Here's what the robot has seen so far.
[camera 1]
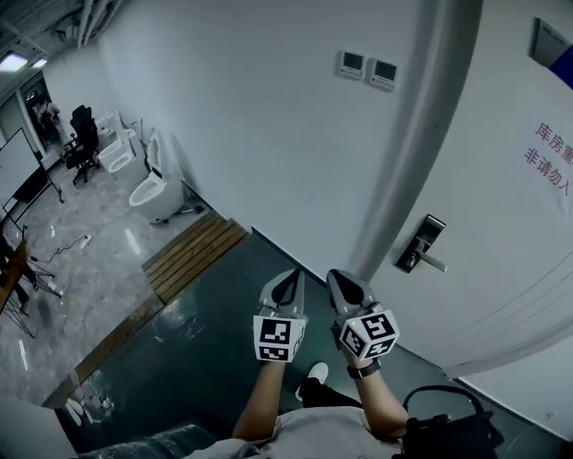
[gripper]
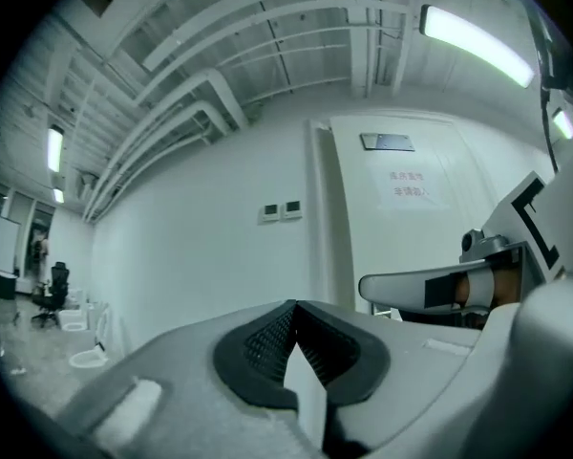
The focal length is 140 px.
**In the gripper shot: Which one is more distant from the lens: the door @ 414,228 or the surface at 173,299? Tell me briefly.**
The farther one is the surface at 173,299.

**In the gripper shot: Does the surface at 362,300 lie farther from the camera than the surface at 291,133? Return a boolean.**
false

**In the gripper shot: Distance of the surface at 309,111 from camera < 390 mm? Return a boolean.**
false

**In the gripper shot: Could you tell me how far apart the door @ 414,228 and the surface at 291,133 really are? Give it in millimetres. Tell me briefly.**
816 mm

